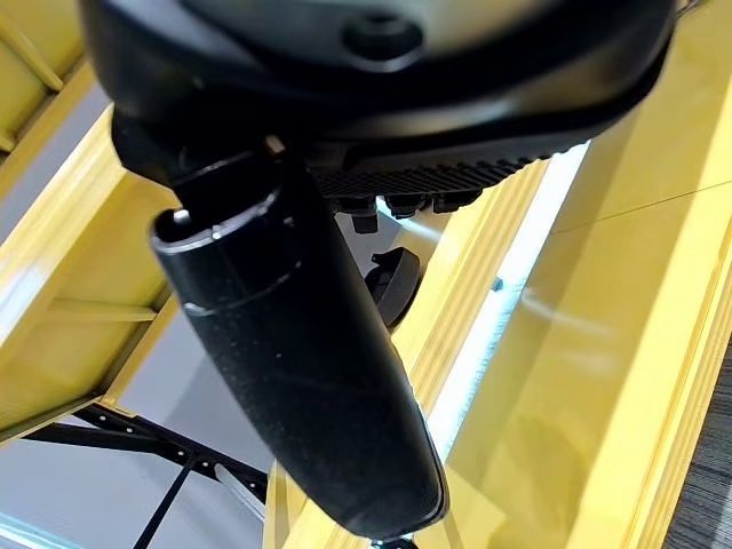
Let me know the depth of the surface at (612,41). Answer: Approx. 4.3 cm
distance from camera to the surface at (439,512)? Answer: Approx. 8.5 cm
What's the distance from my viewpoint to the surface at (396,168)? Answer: Approx. 6.5 cm
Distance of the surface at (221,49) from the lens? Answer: Approx. 4.1 cm
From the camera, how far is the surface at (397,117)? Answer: Approx. 5.0 cm
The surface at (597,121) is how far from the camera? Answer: Approx. 5.3 cm
